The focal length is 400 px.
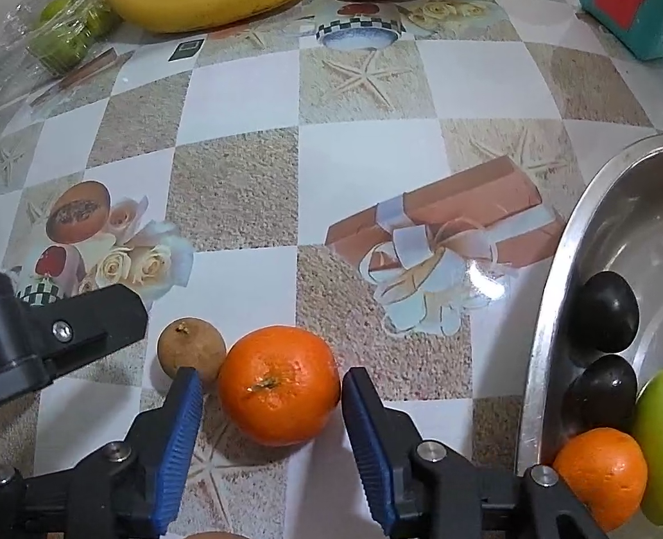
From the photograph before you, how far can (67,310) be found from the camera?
0.083 metres

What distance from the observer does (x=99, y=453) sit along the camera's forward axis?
6.7 centimetres

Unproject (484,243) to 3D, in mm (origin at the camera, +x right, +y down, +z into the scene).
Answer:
(61, -10, 149)

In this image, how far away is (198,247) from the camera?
167mm

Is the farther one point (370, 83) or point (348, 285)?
point (370, 83)

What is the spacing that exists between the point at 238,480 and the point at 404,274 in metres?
0.100

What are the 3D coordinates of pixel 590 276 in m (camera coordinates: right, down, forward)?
(0.096, 0.002, 0.123)

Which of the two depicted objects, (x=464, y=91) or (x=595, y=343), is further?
(x=464, y=91)

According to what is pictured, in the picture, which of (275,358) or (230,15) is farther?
(230,15)

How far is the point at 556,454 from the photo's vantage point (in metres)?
0.107

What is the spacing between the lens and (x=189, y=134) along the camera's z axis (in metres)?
0.189

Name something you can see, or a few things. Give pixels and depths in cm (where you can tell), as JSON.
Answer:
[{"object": "checked tablecloth", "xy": [245, 112], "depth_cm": 18.8}, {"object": "metal bowl", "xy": [656, 169]}, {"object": "orange", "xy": [278, 385], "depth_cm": 11.0}, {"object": "small brown fruit", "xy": [190, 349], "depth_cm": 12.9}]

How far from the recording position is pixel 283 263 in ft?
0.518

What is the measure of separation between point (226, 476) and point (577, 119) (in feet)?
0.744

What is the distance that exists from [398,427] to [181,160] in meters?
0.162

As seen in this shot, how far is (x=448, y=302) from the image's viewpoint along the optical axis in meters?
0.143

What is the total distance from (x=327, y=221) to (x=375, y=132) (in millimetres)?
50

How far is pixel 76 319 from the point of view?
84 millimetres
